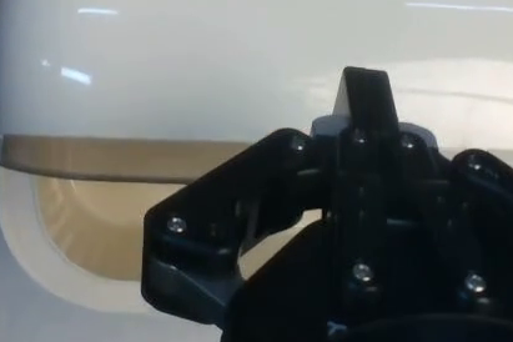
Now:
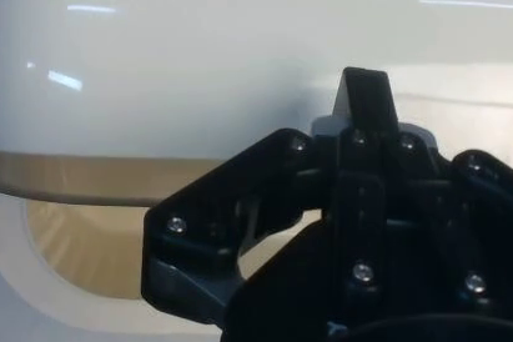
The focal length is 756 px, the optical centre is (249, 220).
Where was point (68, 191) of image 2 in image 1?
[79, 171]
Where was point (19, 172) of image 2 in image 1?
[36, 155]
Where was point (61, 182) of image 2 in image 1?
[74, 163]
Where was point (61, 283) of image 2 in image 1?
[70, 267]
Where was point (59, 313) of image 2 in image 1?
[67, 295]
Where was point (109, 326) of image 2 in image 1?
[113, 307]
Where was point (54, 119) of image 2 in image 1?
[67, 107]
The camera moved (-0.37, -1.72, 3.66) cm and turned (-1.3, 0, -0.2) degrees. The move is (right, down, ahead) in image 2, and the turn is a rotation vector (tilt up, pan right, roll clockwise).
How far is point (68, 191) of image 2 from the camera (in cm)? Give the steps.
In image 1: (79, 171)
Lens distortion: small
Corrected for the turn = (79, 171) rotated by (1.3, 0, 0.2) degrees = (79, 153)
Shift in y = 153 - 191 = -38 px
Pixels from centre = 153 - 220 = -67 px
Depth = (focal length * move down - pixels from centre * move ahead) / shift = (756 * (-1.72) - (-67) * 3.66) / (-38) = (-1300.32 - (-245.22)) / (-38) = -1055.1 / (-38) = 27.8 cm
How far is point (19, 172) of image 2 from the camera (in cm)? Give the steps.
In image 1: (36, 155)
Lens distortion: small
Corrected for the turn = (36, 155) rotated by (1.3, 0, 0.2) degrees = (36, 137)
Shift in y = 137 - 172 = -35 px
Pixels from centre = 137 - 220 = -83 px
Depth = (focal length * move down - pixels from centre * move ahead) / shift = (756 * (-1.72) - (-83) * 3.66) / (-35) = (-1300.32 - (-303.78)) / (-35) = -996.54 / (-35) = 28.5 cm
